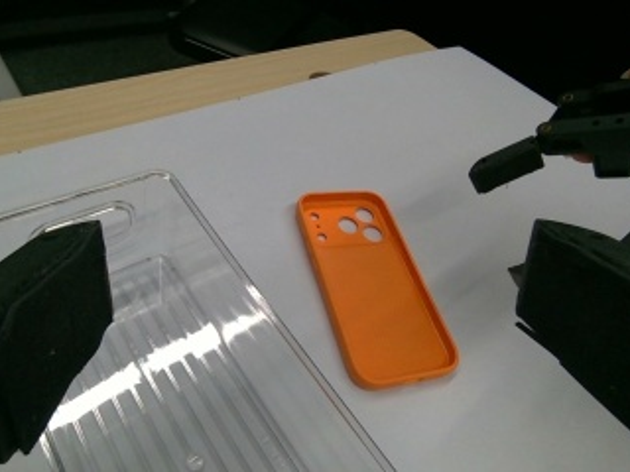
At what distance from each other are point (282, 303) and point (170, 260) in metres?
0.08

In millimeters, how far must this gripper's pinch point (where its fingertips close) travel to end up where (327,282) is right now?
190

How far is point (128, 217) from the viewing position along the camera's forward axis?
24.2 cm

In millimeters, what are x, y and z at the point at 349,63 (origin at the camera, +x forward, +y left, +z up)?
(566, -45, 227)

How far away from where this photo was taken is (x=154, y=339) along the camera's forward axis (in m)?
0.24

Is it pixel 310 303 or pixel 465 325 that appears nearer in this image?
pixel 310 303

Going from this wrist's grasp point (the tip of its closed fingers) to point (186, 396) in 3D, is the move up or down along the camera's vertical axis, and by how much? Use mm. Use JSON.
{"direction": "down", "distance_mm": 85}

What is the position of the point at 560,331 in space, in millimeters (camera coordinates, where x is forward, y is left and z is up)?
(83, -46, -18)

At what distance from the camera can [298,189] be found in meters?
0.36

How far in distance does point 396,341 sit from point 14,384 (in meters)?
0.25

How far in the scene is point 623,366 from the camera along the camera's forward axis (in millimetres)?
71

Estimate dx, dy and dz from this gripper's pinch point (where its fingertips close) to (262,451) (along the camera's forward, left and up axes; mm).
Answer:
(108, 30, -110)

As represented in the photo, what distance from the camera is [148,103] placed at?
0.41m

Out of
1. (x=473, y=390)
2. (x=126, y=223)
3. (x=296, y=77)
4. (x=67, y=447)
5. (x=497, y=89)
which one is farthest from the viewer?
(x=497, y=89)

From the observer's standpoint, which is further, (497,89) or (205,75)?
(497,89)

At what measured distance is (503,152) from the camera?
26.3 centimetres

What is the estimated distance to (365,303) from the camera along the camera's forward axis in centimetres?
29.6

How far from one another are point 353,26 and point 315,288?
0.96 m

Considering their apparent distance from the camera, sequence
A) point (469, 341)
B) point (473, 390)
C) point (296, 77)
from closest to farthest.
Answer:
point (473, 390)
point (469, 341)
point (296, 77)

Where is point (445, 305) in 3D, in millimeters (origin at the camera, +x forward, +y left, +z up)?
(316, -94, -51)

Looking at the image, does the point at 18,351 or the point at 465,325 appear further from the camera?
the point at 465,325

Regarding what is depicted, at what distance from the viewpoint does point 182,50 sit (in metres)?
0.95

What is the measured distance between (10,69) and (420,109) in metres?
1.44

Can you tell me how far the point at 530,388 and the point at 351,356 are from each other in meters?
0.13

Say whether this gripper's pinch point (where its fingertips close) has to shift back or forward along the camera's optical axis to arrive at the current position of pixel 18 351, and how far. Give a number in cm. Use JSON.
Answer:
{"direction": "back", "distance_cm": 5.3}

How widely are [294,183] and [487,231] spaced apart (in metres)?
0.17

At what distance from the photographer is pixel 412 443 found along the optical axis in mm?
245
